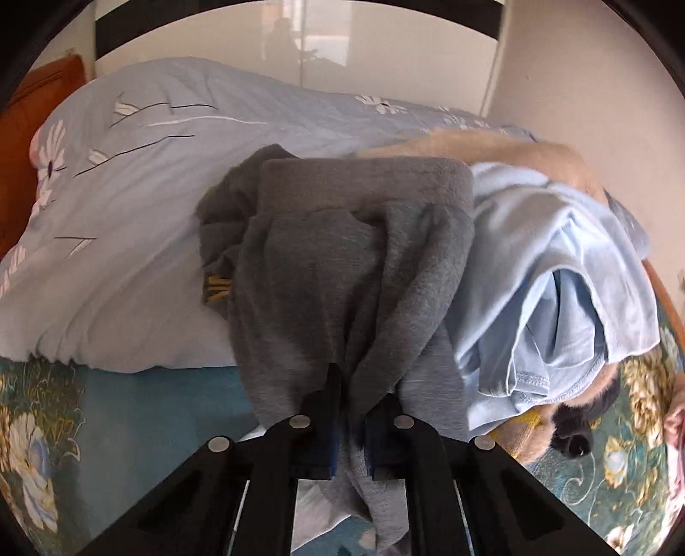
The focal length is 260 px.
1. Is the camera more than 10 cm away from the spot at pixel (548, 157)? (Y/N)
Y.
2. Locate the grey sweatpants with one point. If it isn't there, say "None".
(342, 278)
3. Find a white cloth and give the pixel. If it isn't there, say "None".
(317, 513)
4. How far off is the spot at pixel (475, 427) from whoever took this picture? In centimeters, please. Digits only.
14
5. How far off is the spot at pixel (418, 288) from the rolled duvet at (128, 213)? In centimeters, please. Digits only. If it isn't there, say "None".
40
6. Please determine whether the light blue shirt at (556, 278) is closer to the camera than the spot at pixel (133, 303). (Y/N)
If it isn't there, say "None".
Y.
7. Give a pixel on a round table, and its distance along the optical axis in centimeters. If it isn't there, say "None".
None
